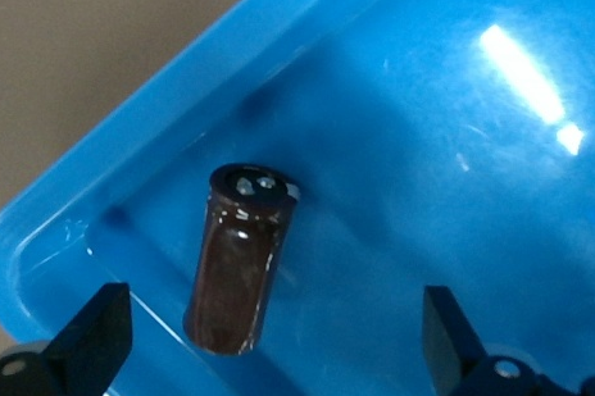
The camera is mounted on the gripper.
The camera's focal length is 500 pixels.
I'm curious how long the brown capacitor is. It measures roughly 6.5 centimetres.
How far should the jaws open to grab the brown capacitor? Close to 2.4 centimetres.
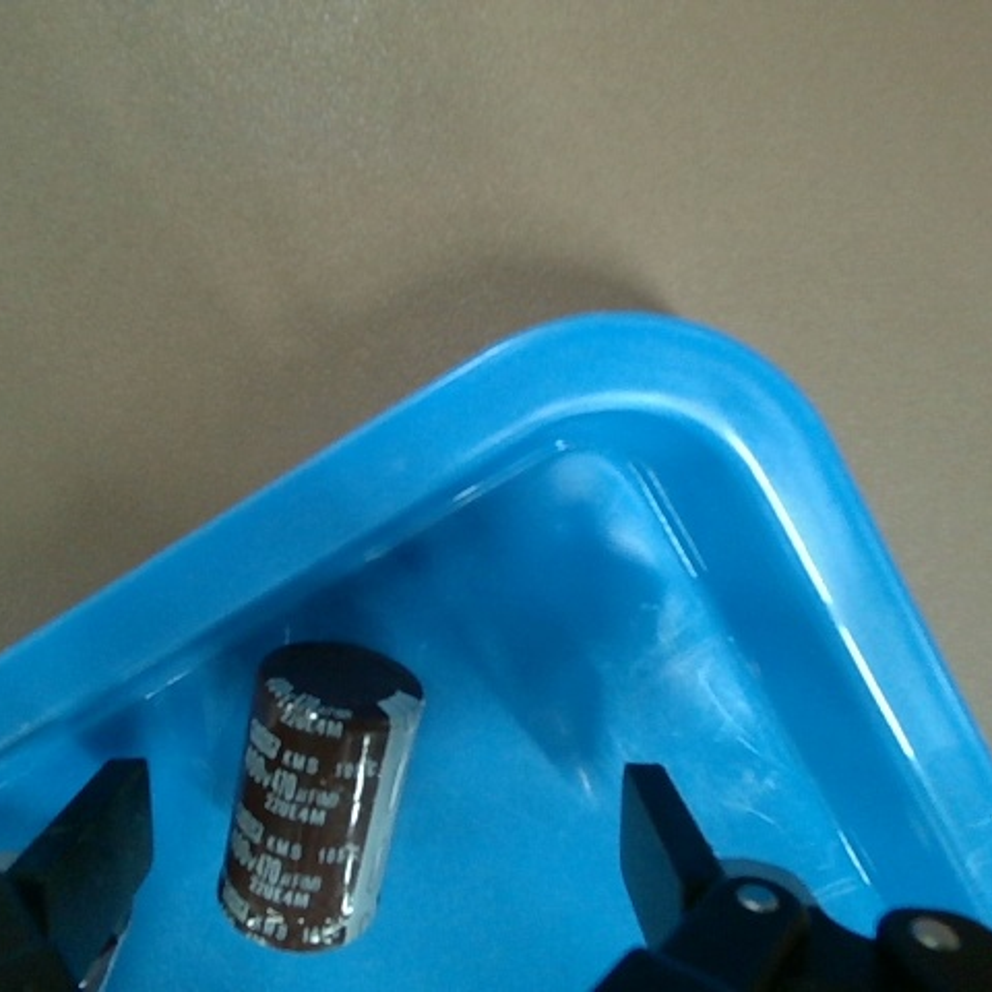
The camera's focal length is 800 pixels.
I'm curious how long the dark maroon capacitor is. It measures roughly 5.2 centimetres.
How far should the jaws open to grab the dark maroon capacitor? Close to 2.7 centimetres.
